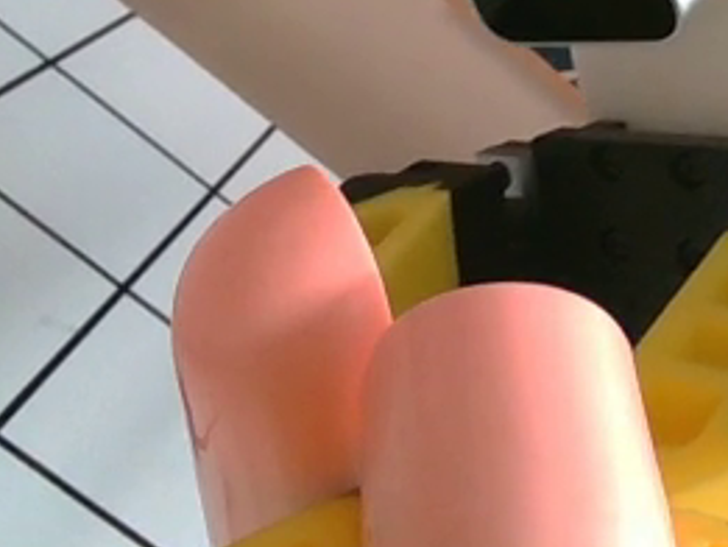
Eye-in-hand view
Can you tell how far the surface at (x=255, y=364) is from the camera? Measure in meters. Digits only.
0.087

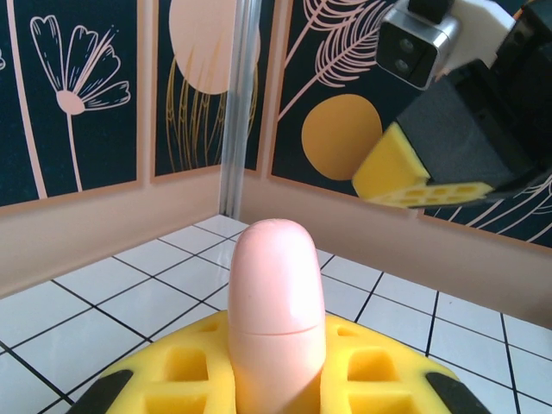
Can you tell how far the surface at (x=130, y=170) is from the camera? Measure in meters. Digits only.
0.607

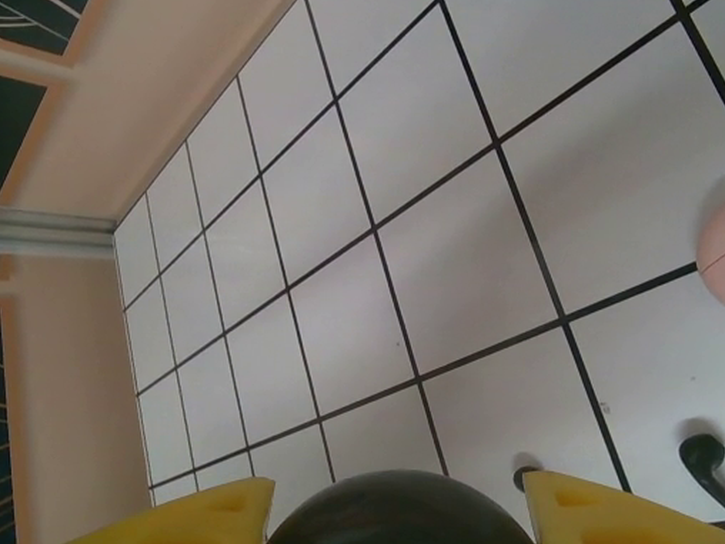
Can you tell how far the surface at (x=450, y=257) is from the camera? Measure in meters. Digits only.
0.319

